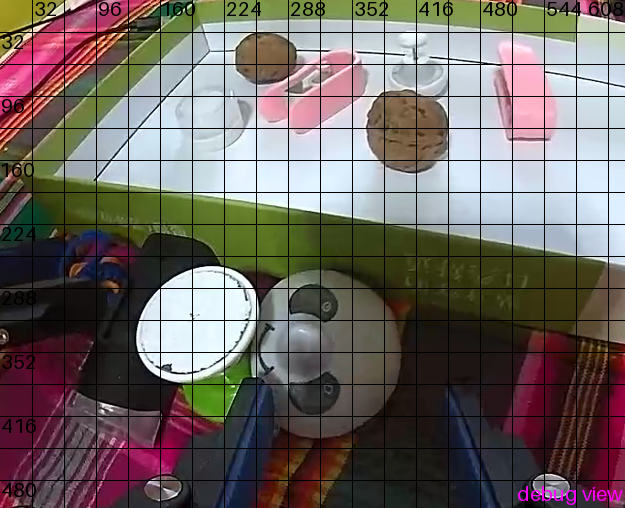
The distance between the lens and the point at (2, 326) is 4.8 inches.
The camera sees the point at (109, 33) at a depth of 13.4 inches.
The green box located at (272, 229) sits 5.5 inches from the camera.
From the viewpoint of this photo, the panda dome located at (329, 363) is 4.6 inches away.
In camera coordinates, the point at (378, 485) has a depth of 4.6 inches.
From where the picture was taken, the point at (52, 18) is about 15.8 inches away.
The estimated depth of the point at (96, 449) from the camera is 5.4 inches.
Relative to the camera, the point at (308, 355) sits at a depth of 4.6 inches.
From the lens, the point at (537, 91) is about 6.7 inches away.
